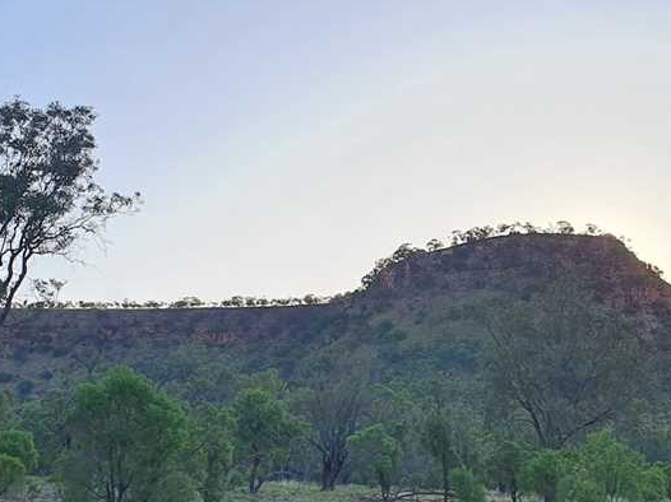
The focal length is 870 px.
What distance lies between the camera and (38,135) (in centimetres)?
2299

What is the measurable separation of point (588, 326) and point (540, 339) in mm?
2177

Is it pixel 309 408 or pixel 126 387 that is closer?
pixel 126 387

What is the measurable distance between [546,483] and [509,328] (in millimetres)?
12437

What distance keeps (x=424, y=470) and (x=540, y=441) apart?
6139 mm

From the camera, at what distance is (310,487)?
4293 cm

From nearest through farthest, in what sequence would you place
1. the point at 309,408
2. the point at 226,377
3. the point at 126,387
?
the point at 126,387 < the point at 309,408 < the point at 226,377

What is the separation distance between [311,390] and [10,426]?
14768mm

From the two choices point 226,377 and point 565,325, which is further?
point 226,377

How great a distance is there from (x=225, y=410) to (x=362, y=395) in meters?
11.0

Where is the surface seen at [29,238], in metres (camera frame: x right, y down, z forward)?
(-7.71, -0.30, 22.81)

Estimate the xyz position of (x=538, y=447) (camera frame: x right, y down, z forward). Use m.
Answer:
(8.32, 8.07, 34.83)

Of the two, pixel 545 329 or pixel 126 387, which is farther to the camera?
pixel 545 329

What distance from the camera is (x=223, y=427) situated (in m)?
30.7

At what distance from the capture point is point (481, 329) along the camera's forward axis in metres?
75.5

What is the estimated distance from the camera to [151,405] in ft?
58.1

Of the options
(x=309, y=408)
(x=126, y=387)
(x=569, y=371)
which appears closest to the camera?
(x=126, y=387)

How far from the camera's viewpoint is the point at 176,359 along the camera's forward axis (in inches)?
3012

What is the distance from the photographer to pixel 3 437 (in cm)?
2683

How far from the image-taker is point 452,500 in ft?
108

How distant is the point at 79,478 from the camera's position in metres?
17.7

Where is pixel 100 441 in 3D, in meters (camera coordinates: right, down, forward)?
(-4.66, 3.81, 17.71)

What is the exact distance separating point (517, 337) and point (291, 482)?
54.6 feet
